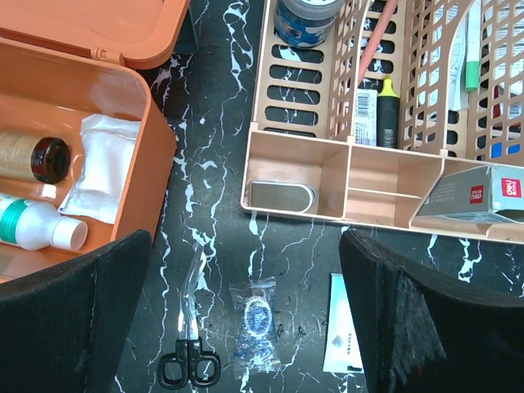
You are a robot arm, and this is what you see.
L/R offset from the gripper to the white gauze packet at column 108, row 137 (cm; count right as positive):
-13.7
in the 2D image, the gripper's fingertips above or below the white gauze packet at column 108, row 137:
below
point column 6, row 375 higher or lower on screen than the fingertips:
lower
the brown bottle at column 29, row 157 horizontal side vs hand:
left
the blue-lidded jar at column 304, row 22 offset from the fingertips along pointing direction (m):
0.242
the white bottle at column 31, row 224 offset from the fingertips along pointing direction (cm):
8.2
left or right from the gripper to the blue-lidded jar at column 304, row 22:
right
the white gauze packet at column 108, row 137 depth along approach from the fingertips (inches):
6.4
